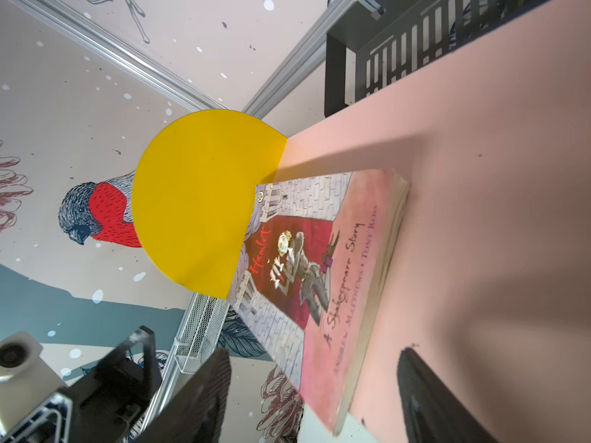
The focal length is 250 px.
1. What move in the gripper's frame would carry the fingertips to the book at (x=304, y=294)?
Left 0.005 m, then down 0.034 m, then forward 0.070 m
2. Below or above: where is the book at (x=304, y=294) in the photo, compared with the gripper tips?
Above
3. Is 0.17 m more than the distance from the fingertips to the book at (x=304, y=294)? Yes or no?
Yes
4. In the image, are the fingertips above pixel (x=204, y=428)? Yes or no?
Yes
